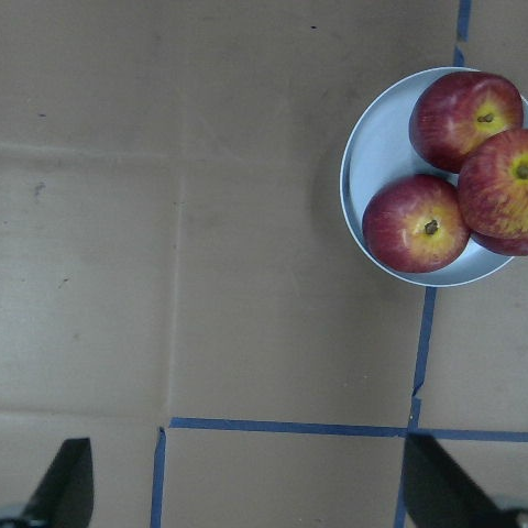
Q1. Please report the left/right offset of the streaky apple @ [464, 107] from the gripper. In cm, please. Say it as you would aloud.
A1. Seventeen centimetres to the right

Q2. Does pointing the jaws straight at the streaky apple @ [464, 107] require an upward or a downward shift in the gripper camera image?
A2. Up

